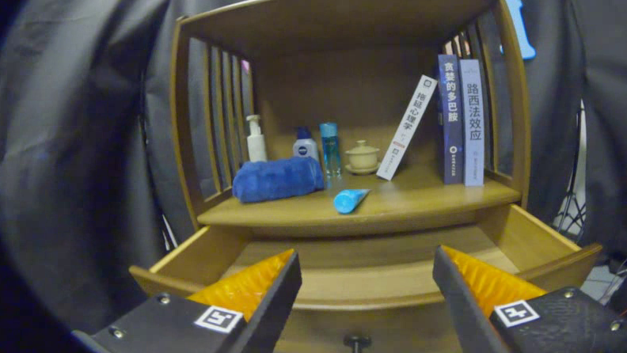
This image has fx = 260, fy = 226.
Comparing how far the small pale lidded cup @ (362,157) and the drawer @ (362,291) are from the camera, the nearer is the drawer.
The distance from the camera to the wooden cabinet @ (351,98) is 645 millimetres.
The white pump bottle @ (255,139) lies at a distance from the folded blue towel @ (277,179) of about 199 millimetres.
The countertop @ (409,201) is at a depth of 384 millimetres.
Of the folded blue towel @ (277,179) and the white pump bottle @ (255,139), the one in front from the camera's view is the folded blue towel.
Compared with the light blue tube @ (351,201), the point at (286,138) is farther from the lens by 328 millimetres.
Along the optical axis, the point at (560,207) is offset behind the point at (299,187) by 259 millimetres.
